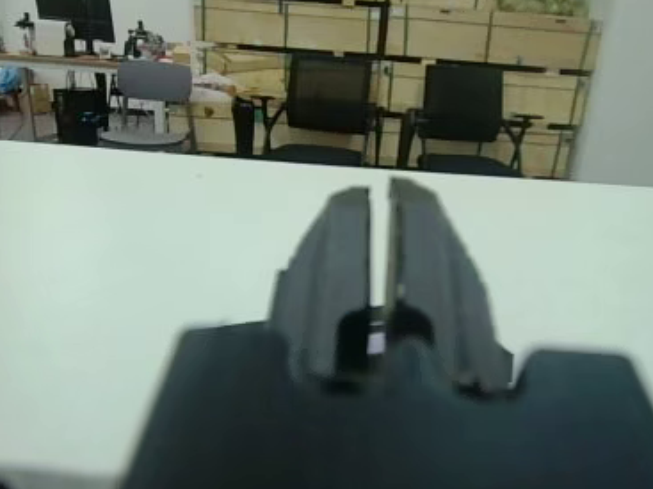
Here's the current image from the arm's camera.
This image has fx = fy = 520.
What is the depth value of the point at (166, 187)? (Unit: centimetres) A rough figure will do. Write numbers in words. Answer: Fifty centimetres
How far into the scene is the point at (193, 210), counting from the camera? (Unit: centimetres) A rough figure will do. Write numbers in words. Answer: Forty-four centimetres
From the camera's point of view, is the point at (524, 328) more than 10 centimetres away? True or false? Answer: True
